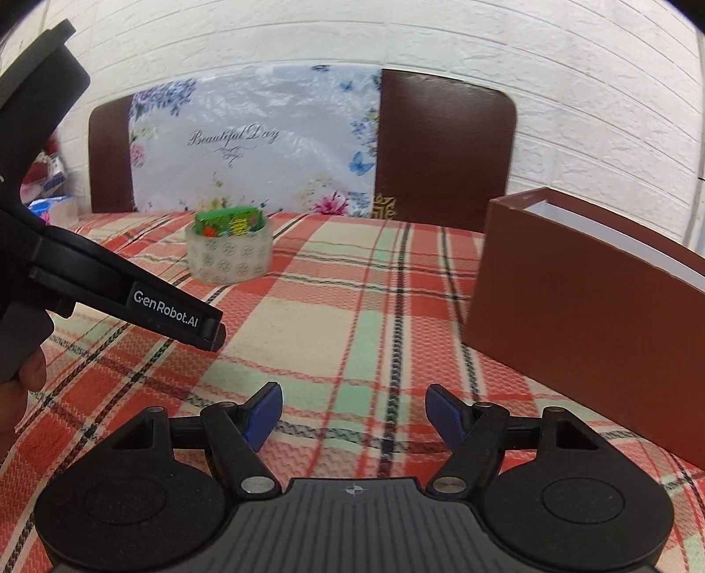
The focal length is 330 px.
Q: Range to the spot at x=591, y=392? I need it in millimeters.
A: 160
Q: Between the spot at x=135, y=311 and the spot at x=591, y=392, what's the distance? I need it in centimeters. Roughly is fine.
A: 23
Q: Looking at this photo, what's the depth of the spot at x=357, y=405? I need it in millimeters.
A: 167
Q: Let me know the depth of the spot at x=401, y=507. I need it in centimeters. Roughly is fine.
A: 5
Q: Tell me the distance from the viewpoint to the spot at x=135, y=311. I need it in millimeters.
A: 90
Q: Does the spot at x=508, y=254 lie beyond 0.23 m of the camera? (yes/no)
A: no
